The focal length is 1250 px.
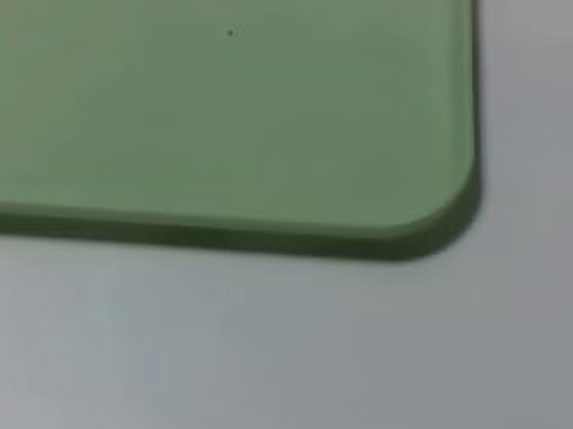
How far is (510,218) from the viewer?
0.428 meters

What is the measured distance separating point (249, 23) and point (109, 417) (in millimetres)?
164

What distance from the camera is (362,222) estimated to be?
411 mm

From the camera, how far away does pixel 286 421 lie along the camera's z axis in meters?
0.384

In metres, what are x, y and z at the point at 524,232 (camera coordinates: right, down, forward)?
(0.080, 0.006, 0.425)

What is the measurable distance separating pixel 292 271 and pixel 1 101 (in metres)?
0.124

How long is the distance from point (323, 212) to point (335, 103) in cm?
4.7

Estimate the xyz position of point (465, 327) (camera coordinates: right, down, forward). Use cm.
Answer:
(5.8, 3.6, 40.4)

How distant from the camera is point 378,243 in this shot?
0.419 metres

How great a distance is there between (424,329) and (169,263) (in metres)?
0.086

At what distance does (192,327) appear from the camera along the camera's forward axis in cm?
40.1

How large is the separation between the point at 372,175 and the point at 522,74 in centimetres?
7.4

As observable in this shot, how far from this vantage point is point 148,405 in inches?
15.18

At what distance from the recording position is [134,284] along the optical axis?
40.9 centimetres

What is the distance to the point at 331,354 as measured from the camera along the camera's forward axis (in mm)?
397

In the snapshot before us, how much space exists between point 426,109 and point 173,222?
103 millimetres

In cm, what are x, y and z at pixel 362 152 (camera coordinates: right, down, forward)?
(2.6, -2.1, 43.7)

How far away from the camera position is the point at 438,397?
390 mm
